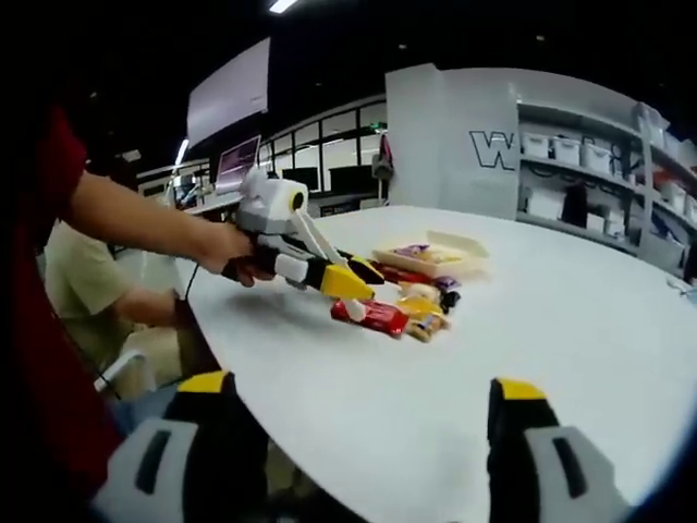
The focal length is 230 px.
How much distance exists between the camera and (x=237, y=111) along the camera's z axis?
56.6cm

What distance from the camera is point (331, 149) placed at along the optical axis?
3654 millimetres

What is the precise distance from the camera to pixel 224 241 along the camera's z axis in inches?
9.02

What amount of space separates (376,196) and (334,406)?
2.834m

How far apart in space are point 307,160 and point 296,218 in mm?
4402

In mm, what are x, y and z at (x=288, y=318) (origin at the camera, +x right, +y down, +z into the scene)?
(-83, 50, 248)

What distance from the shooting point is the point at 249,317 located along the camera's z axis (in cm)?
24.7

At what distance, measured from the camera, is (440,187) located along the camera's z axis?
2.420m

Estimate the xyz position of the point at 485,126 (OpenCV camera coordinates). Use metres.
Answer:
(1.418, -1.682, 1.918)

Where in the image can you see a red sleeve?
(68, 156)

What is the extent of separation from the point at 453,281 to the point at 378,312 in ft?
0.454

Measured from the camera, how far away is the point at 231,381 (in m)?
0.089

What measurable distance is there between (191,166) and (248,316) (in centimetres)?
551.1

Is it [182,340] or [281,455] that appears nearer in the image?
[281,455]

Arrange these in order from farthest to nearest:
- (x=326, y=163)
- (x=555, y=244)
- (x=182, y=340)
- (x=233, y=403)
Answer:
(x=326, y=163) > (x=555, y=244) > (x=182, y=340) > (x=233, y=403)

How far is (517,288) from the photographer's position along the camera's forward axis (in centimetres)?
29.3

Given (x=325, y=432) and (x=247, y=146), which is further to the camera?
(x=247, y=146)

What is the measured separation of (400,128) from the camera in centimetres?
233.1
